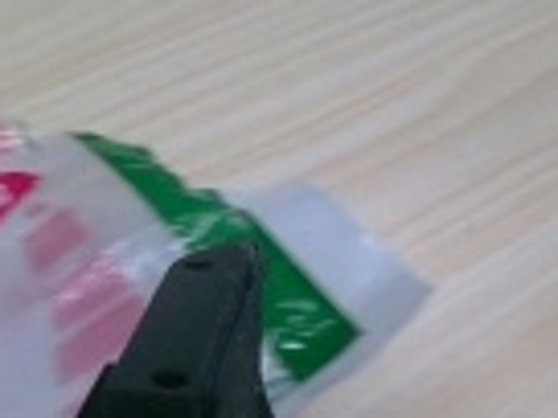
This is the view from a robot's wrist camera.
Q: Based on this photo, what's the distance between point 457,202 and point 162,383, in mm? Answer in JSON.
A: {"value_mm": 170}
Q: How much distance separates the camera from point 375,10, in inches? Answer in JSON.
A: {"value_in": 11.4}
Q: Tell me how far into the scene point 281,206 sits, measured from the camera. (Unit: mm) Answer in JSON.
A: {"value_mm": 146}
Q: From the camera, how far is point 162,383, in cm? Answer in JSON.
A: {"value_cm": 7.7}
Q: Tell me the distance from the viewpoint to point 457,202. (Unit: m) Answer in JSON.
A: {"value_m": 0.236}
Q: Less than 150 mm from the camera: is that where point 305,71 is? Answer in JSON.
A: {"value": false}
